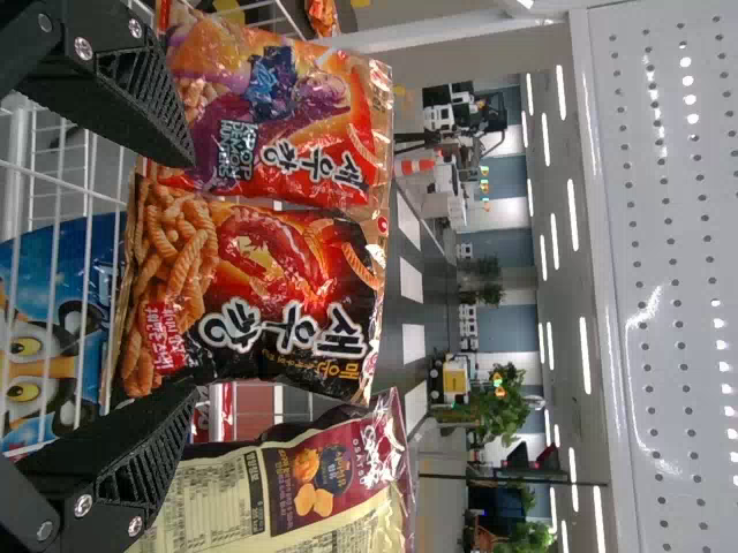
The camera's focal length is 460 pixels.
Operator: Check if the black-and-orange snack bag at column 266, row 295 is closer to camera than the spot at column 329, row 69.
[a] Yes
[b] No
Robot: a
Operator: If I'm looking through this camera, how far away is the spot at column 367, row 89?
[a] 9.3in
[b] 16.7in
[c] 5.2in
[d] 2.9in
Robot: b
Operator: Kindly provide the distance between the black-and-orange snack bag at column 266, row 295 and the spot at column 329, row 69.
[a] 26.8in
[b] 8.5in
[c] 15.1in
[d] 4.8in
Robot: b
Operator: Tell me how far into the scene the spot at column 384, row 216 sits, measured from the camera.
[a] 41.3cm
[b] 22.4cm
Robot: a
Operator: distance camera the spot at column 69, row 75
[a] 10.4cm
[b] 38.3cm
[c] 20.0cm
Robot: a
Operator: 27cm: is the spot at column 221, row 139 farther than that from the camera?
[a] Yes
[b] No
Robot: a
